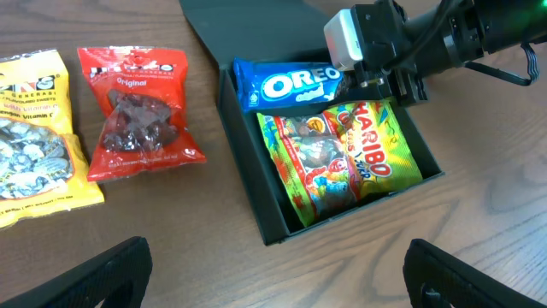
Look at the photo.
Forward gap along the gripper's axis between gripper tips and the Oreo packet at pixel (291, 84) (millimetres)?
roughly 250 mm
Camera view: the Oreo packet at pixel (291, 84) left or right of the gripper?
right
